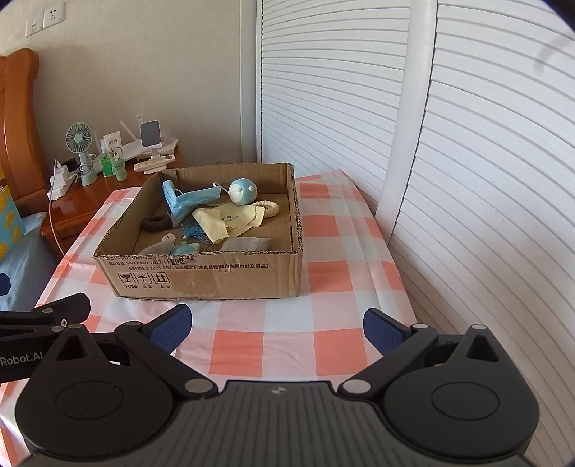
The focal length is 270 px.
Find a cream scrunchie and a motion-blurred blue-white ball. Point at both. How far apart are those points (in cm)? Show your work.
Cream scrunchie: pixel (270, 206), depth ~ 44.4 cm
Motion-blurred blue-white ball: pixel (242, 192), depth ~ 43.3 cm
Offset in the image plane ~ 5.1 cm
Depth offset = 44.4 - 43.3 = 1.1 cm
Total distance = sqrt(offset in the image plane**2 + depth offset**2) = sqrt(5.1**2 + 1.1**2) = 5.2 cm
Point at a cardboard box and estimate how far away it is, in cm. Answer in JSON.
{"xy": [210, 274], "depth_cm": 29.0}
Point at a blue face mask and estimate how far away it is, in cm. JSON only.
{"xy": [180, 205], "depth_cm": 39.0}
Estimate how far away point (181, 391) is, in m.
0.052
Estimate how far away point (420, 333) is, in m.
0.080
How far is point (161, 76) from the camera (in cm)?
77.7
